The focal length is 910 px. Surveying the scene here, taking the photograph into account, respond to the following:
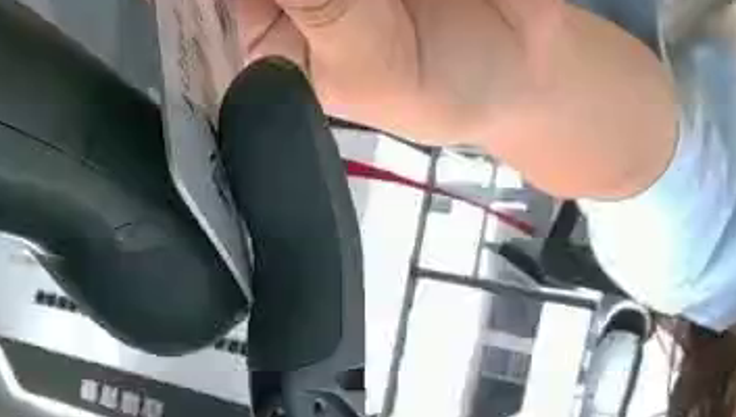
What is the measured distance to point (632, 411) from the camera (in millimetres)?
1726

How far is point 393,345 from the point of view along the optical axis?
175.66 inches

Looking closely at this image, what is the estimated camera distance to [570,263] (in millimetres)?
957

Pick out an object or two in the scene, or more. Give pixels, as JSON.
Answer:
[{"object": "thin pale card", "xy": [197, 53]}]

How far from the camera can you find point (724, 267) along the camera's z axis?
78.8 cm
